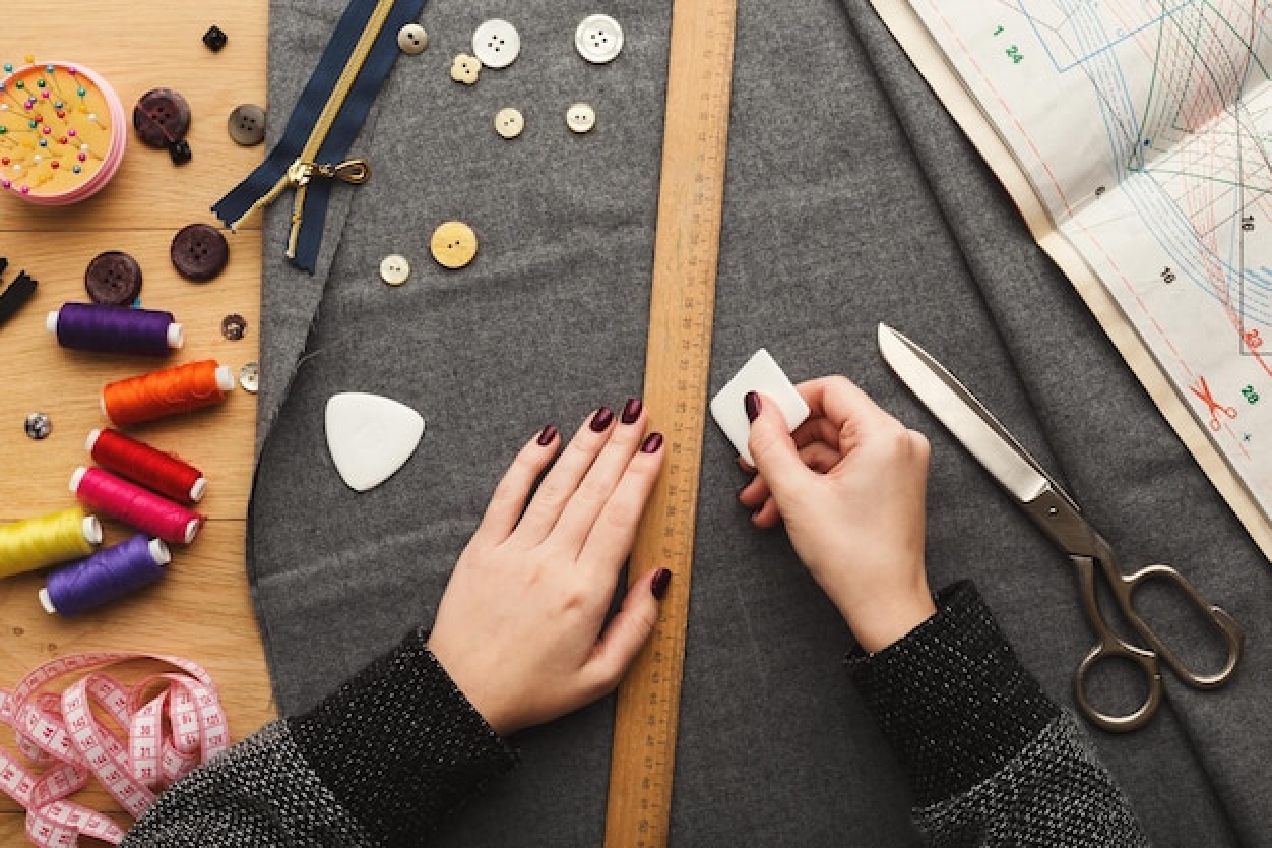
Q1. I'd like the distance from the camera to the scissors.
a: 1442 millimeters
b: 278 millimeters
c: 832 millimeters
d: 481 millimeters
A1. c

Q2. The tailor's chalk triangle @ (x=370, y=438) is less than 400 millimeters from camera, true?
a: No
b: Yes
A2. a

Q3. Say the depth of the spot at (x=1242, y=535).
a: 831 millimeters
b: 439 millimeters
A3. a

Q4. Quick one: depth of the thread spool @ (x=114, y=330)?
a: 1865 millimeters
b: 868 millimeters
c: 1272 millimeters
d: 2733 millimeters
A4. b

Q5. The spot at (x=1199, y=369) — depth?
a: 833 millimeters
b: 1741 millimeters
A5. a

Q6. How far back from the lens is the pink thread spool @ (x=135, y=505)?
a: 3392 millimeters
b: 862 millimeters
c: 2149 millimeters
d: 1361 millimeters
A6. b

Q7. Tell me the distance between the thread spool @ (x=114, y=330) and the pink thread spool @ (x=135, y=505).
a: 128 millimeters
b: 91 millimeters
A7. b

